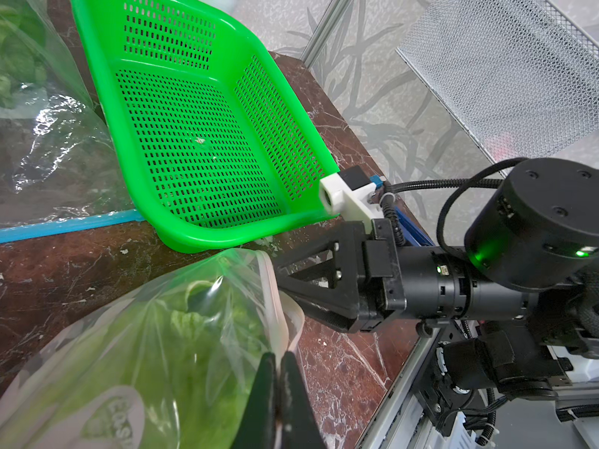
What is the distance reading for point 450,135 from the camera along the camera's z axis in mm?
633

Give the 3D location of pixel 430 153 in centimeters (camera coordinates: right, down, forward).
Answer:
(33.1, -16.9, 66.8)

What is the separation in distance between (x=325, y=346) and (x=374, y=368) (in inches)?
3.31

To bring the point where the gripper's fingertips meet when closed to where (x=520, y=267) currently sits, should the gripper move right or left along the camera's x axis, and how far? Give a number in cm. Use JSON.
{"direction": "right", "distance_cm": 13.9}

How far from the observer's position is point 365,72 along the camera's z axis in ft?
2.37

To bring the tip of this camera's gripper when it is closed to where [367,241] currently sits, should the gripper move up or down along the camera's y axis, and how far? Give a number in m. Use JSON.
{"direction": "up", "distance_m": 0.038}

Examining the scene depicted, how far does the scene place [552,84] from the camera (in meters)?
0.49

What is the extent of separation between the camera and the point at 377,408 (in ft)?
1.07

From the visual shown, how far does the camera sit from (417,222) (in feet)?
2.17

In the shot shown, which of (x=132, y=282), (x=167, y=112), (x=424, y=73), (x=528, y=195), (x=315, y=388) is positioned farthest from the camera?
(x=424, y=73)

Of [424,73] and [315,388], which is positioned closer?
[315,388]

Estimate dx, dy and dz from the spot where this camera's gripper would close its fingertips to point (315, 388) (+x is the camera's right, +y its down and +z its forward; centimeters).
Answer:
(2.4, 12.5, 19.6)

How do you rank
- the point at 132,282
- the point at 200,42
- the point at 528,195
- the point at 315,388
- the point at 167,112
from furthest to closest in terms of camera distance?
1. the point at 200,42
2. the point at 167,112
3. the point at 315,388
4. the point at 132,282
5. the point at 528,195

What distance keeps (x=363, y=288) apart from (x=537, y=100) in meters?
0.58

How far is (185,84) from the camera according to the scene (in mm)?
412

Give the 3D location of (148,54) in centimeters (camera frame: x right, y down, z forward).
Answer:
(-23.4, -24.7, 37.2)

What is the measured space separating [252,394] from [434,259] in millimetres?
181

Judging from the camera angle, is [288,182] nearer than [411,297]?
No

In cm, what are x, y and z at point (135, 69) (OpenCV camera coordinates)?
(-25.1, -22.1, 36.4)

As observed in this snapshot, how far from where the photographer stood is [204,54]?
42.2cm

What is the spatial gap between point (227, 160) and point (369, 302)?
0.29 metres

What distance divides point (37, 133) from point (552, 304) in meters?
0.48

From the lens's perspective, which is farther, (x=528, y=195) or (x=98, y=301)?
(x=98, y=301)

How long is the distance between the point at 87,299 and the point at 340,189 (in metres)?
0.25

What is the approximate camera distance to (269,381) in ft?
0.25

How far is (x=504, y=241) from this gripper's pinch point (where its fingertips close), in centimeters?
15.1

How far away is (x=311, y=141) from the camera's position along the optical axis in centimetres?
37.5
